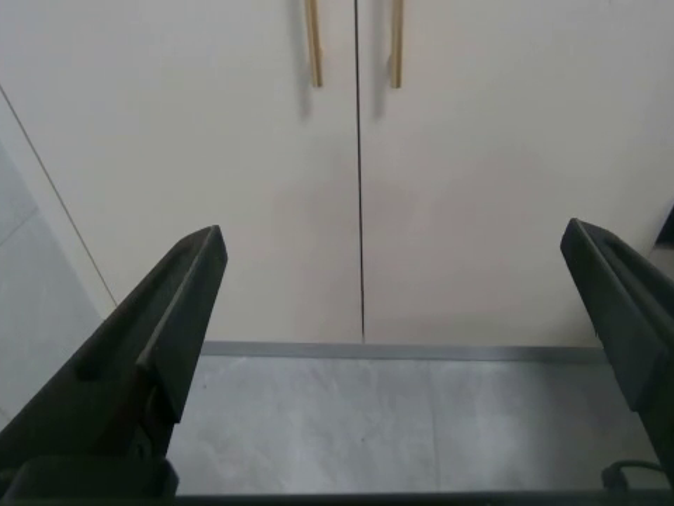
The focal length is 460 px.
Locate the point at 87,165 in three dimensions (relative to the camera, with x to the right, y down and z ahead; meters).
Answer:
(-0.311, -0.109, 0.579)

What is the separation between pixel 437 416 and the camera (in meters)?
0.766

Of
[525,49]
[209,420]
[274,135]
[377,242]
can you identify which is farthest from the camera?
[209,420]

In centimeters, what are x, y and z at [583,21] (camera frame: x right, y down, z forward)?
(23.8, -22.4, 42.6)

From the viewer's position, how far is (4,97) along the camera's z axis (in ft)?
1.741

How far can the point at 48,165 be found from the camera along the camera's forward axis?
58.4cm

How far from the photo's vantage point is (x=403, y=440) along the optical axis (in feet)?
2.431

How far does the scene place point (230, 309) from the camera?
730 mm

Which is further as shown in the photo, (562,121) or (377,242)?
(377,242)

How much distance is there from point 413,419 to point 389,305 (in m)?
0.218

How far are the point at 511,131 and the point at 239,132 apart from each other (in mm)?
312

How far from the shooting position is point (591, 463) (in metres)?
0.692

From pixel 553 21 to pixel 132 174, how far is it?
50.8 cm

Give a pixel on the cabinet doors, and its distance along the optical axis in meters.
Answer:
[476, 169], 0.540 meters

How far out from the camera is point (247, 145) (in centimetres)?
54.3

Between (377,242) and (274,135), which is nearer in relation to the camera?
(274,135)

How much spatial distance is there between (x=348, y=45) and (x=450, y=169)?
184mm

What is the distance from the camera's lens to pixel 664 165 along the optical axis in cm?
51.4
